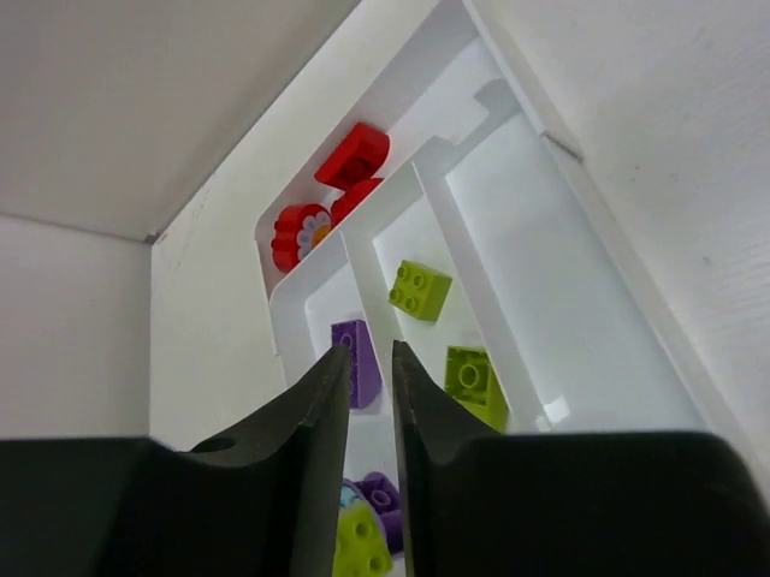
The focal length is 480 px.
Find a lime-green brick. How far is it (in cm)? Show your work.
Position in the image: (421, 287)
Endpoints: (395, 282), (445, 301)
Span in pixels = √((445 - 395)² + (301 - 282)²) = 53 px
Actual span ≈ 3.5 cm
Depth = focal length · actual span / span in pixels = 480 · 3.5 / 53 = 31.7 cm
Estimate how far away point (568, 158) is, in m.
0.247
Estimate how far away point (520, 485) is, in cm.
3.2
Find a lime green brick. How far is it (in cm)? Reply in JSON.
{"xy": [362, 555], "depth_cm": 20.8}
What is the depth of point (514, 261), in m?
0.282
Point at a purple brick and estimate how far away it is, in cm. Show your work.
Position in the image: (351, 333)
Endpoints: (345, 322), (369, 403)
Span in pixels = √((369 - 345)² + (403 - 322)²) = 84 px
Actual span ≈ 6.1 cm
Depth = focal length · actual span / span in pixels = 480 · 6.1 / 84 = 34.9 cm
